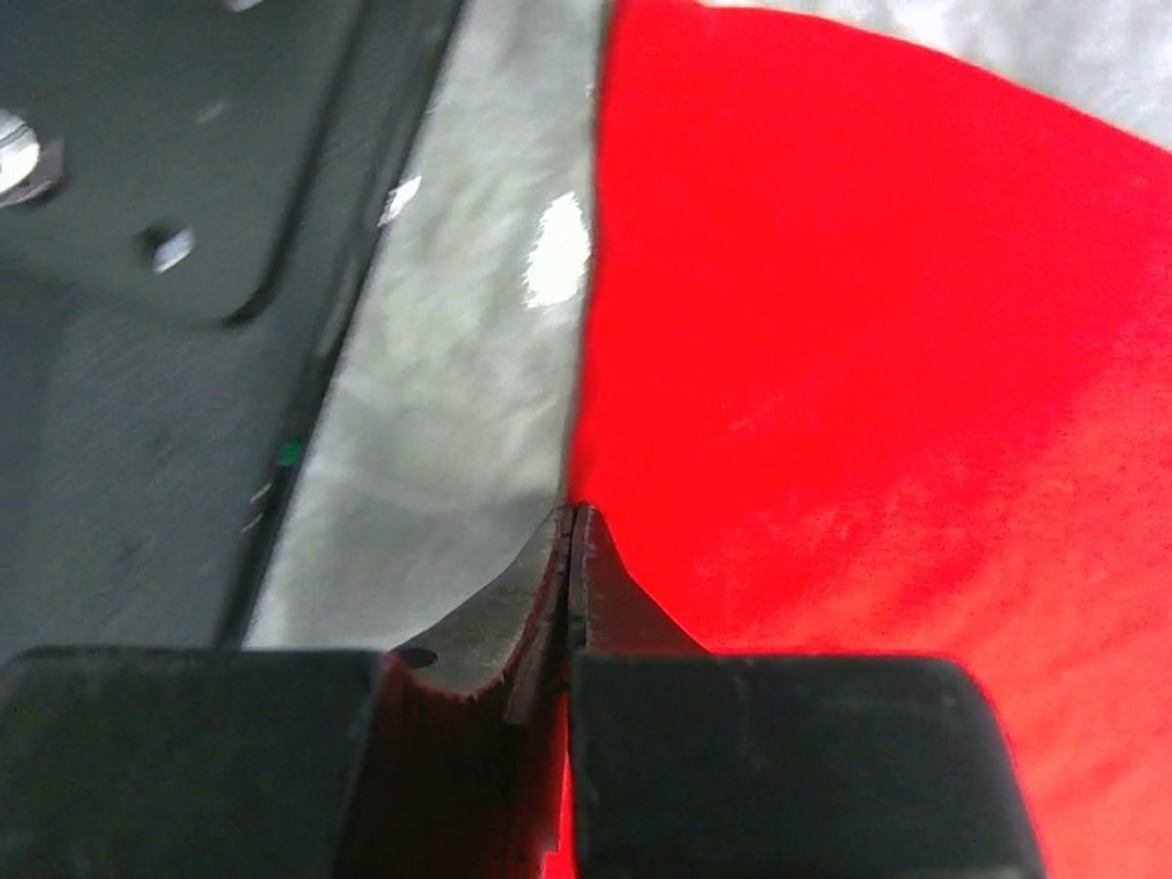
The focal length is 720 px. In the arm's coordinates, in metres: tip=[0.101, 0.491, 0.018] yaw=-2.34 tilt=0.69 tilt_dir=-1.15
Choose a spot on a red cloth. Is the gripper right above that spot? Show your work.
Red cloth: at (876, 425)
Spot straight below the gripper: (573, 524)
Offset right in the image ≈ 0.069 m
Offset up in the image ≈ 0.017 m
Image right, in the arm's axes = (cos(yaw), sin(yaw)) = (cos(-2.34), sin(-2.34)) = (-0.696, -0.718)
Image up, in the arm's axes = (-sin(yaw), cos(yaw)) = (0.718, -0.696)
Move = offset right × image right + offset up × image up = 0.069 × (-0.696, -0.718) + 0.017 × (0.718, -0.696) = (-0.036, -0.061) m
Target = tip + move = (0.101, 0.491) + (-0.036, -0.061) = (0.065, 0.430) m
Distance to move = √((-0.036)² + (-0.061)²) = 0.071 m
Lined up (within 0.02 m)? 0.071 ≥ 0.02, so no
